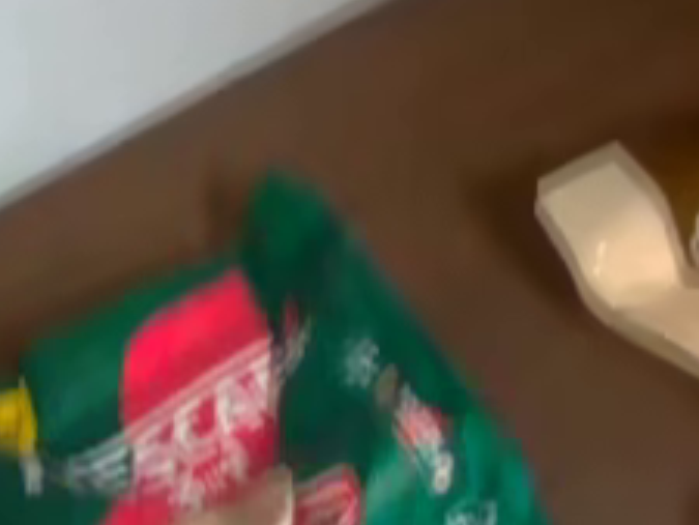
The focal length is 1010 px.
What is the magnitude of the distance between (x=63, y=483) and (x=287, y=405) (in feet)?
0.274

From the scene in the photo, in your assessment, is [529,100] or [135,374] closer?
[135,374]

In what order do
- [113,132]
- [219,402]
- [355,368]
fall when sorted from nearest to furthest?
[355,368] < [219,402] < [113,132]

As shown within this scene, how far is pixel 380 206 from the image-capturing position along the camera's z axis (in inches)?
17.99

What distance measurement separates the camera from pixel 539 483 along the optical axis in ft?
1.295

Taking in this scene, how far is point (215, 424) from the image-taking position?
1.235ft

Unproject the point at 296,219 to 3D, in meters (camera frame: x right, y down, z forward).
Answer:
(-0.021, -0.017, 0.402)

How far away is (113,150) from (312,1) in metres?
0.120

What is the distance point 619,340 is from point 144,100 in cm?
24.8

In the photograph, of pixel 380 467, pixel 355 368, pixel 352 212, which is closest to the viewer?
pixel 380 467

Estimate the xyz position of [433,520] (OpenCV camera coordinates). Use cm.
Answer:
(2.8, 8.5, 33.1)

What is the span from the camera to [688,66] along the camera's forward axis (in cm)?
46.6

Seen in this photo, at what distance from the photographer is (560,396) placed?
0.408 metres

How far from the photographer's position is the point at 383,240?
44.9 centimetres

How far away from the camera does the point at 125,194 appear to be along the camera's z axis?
1.572 ft

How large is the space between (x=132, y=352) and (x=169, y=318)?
0.020m

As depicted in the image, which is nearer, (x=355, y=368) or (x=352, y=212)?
(x=355, y=368)

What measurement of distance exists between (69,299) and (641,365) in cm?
25.2

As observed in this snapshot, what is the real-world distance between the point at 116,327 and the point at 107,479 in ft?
0.221

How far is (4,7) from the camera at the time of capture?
40.4 cm

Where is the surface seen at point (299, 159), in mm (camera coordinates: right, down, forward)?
(-23, -47, 474)

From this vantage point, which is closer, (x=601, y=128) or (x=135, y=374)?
(x=135, y=374)

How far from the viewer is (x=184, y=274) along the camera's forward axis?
42.1 cm
